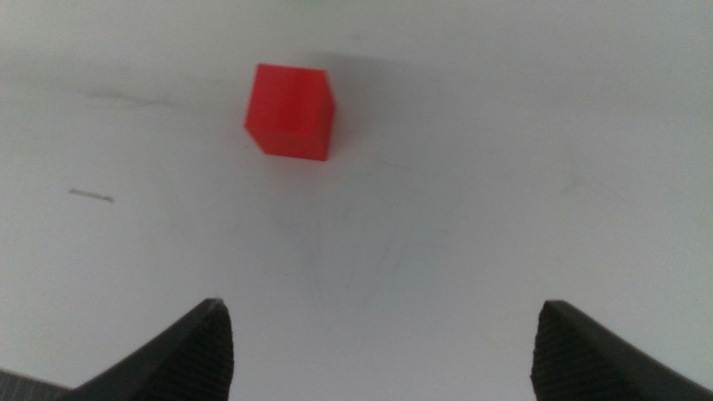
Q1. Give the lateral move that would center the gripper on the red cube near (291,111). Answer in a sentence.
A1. The lateral shift required before the jaws line up with the red cube near (291,111) is 2 inches to the left.

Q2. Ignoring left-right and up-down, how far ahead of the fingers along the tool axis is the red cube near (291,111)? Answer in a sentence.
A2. The gripper's remaining advance to be level with the red cube near (291,111) is 9 inches.

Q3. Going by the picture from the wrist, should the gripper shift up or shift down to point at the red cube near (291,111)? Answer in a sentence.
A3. To aim directly at the red cube near (291,111), the end effector must shift, in its own camera frame, up.

